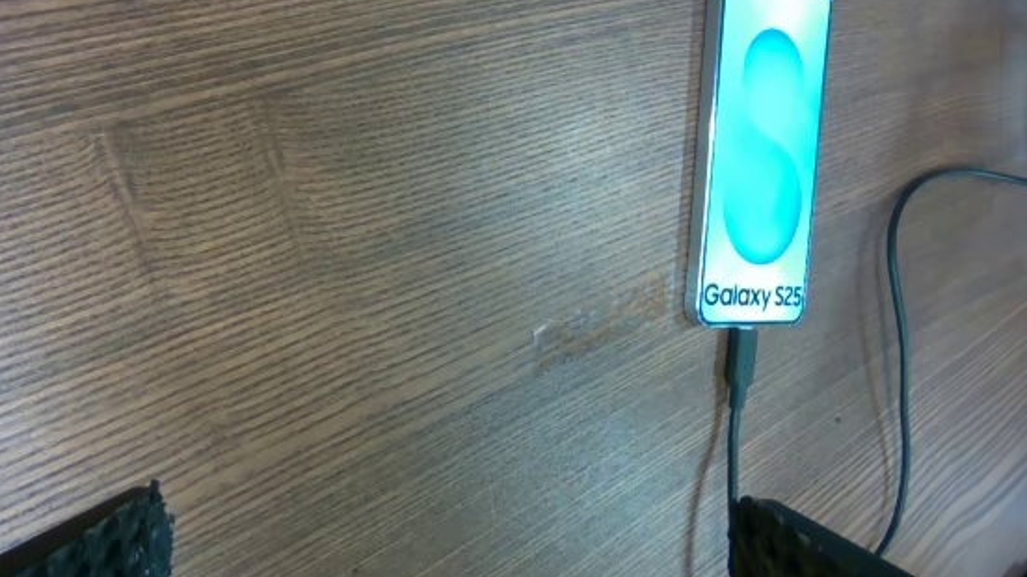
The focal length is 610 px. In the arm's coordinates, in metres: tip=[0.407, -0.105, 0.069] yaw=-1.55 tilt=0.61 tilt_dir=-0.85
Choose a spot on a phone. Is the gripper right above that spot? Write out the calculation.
Phone: pixel (769, 10)
Going straight down, the gripper lands at: (317, 411)
Error right in the image ≈ 0.175 m
Error up in the image ≈ 0.141 m
Image right, in the arm's axes = (cos(yaw), sin(yaw)) = (cos(-1.55), sin(-1.55)) = (0.021, -1.000)
Image up, in the arm's axes = (-sin(yaw), cos(yaw)) = (1.000, 0.021)
Move = error right · image right + error up · image up = 0.175 · (0.021, -1.000) + 0.141 · (1.000, 0.021) = (0.145, -0.172) m
Target = tip + move = (0.407, -0.105) + (0.145, -0.172) = (0.552, -0.277) m
Length of the move = √(0.145² + (-0.172)²) = 0.225 m
Lined up (within 0.02 m)? 0.225 ≥ 0.02, so no
